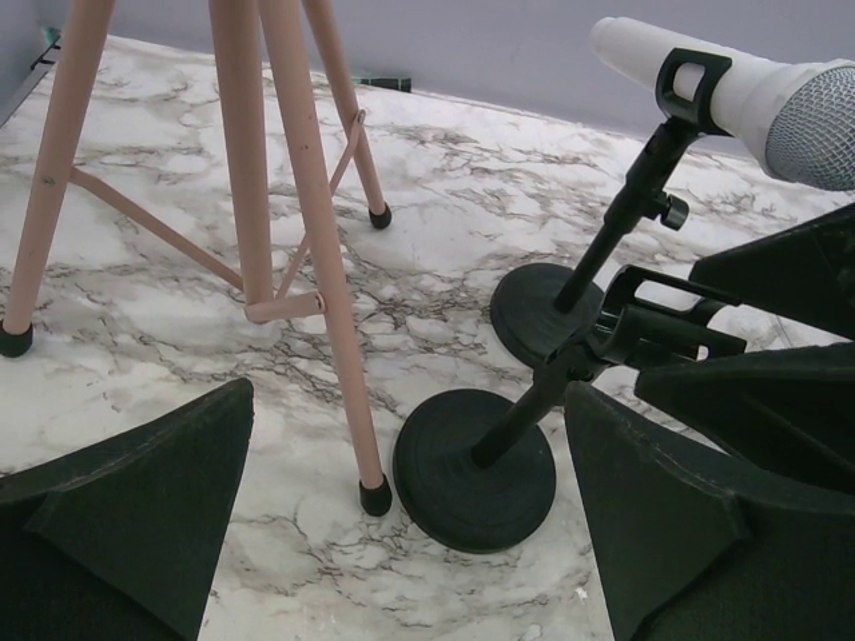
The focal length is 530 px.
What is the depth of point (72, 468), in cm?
8.5
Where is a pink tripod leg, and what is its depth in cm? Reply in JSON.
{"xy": [84, 36], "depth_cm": 20.2}
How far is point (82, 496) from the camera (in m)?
0.076
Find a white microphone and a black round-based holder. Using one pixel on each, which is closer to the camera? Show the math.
White microphone: at (791, 112), depth: about 20.7 cm
Black round-based holder: at (544, 301), depth: about 43.6 cm
Compare the depths: 20.7 < 43.6
Closer: white microphone
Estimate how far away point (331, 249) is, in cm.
22.5
